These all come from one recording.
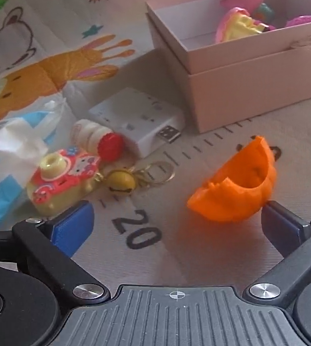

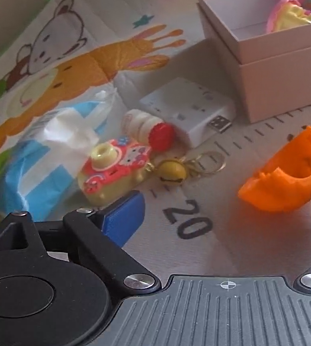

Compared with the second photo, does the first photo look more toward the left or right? right
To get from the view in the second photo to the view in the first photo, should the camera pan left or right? right
